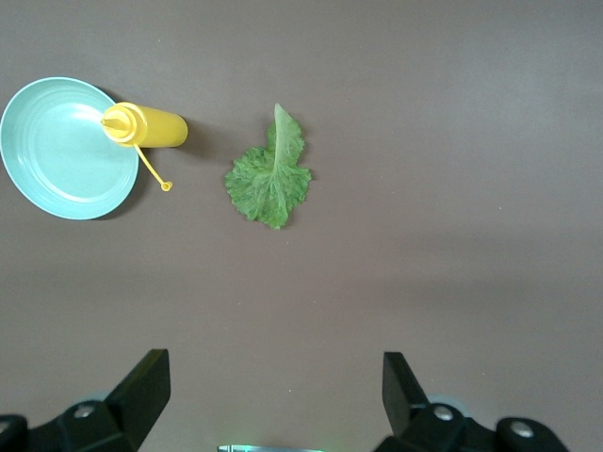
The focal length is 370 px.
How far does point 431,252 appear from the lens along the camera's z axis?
55.9 cm

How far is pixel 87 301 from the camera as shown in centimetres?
59.6

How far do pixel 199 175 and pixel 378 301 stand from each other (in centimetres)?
33.9

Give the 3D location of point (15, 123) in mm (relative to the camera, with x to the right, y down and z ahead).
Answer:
(-411, -149, 515)

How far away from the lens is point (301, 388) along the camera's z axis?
24.47 inches

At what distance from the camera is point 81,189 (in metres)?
0.545

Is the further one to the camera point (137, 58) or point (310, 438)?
point (310, 438)

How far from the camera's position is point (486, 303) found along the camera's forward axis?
0.576 meters

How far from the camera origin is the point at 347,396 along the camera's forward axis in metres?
0.623

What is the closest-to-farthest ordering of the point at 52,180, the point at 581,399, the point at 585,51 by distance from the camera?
the point at 585,51, the point at 52,180, the point at 581,399

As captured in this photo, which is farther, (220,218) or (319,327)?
(319,327)

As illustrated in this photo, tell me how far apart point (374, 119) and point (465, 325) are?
35.8 centimetres

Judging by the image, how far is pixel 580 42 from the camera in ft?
1.598

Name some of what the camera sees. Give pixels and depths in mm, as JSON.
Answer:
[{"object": "table", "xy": [272, 388], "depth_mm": 623}]

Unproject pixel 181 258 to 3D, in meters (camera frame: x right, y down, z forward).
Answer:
(-0.193, 0.048, 0.574)

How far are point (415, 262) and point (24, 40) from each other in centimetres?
64.8

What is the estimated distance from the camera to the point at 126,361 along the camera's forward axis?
0.619m

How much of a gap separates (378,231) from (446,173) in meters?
0.129
